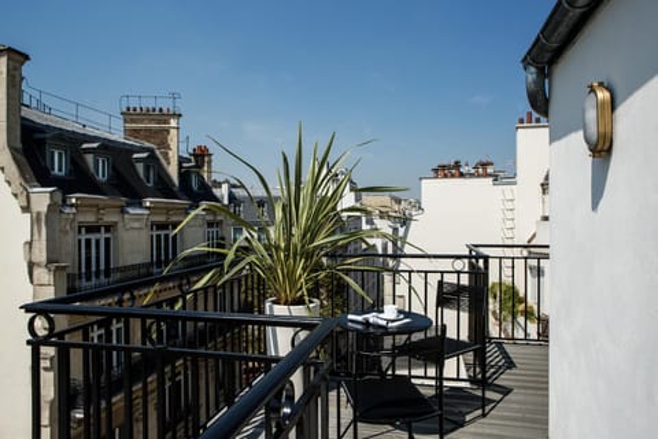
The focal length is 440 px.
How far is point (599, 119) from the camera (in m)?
1.667
